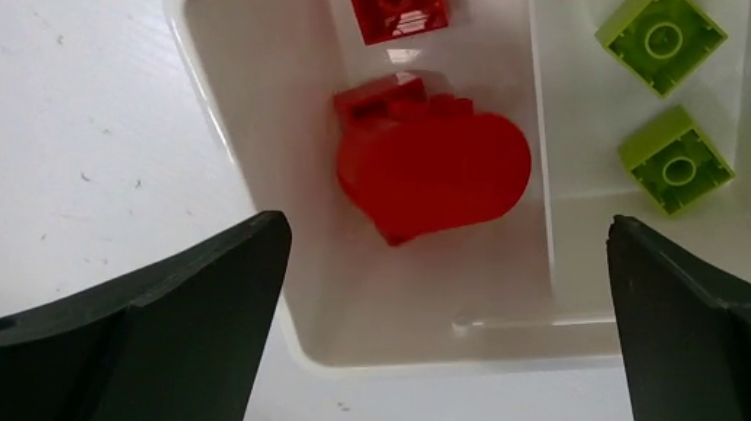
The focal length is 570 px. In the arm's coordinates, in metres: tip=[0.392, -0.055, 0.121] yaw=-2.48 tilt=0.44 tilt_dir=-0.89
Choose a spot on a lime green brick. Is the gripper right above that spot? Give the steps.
Lime green brick: pixel (660, 34)
Where the gripper would land: (446, 154)
Error right in the image ≈ 0.078 m
Error up in the image ≈ 0.032 m
Image right, in the arm's axes = (cos(yaw), sin(yaw)) = (cos(-2.48), sin(-2.48)) = (-0.789, -0.614)
Image up, in the arm's axes = (-sin(yaw), cos(yaw)) = (0.614, -0.789)
Move = error right × image right + error up × image up = 0.078 × (-0.789, -0.614) + 0.032 × (0.614, -0.789) = (-0.042, -0.073) m
Target = tip + move = (0.392, -0.055) + (-0.042, -0.073) = (0.350, -0.128) m
Length of the move = √((-0.042)² + (-0.073)²) = 0.084 m
Lined up (within 0.02 m)? 0.084 ≥ 0.02, so no
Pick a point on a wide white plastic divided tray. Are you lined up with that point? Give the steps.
Wide white plastic divided tray: pixel (512, 289)
Where the gripper would land: (446, 154)
Error right in the image ≈ 0.023 m
Error up in the image ≈ -0.056 m
Image right, in the arm's axes = (cos(yaw), sin(yaw)) = (cos(-2.48), sin(-2.48)) = (-0.789, -0.614)
Image up, in the arm's axes = (-sin(yaw), cos(yaw)) = (0.614, -0.789)
Move = error right × image right + error up × image up = 0.023 × (-0.789, -0.614) + (-0.056) × (0.614, -0.789) = (-0.053, 0.030) m
Target = tip + move = (0.392, -0.055) + (-0.053, 0.030) = (0.339, -0.025) m
Length of the move = √((-0.053)² + 0.030²) = 0.061 m
Lined up (within 0.02 m)? 0.061 ≥ 0.02, so no
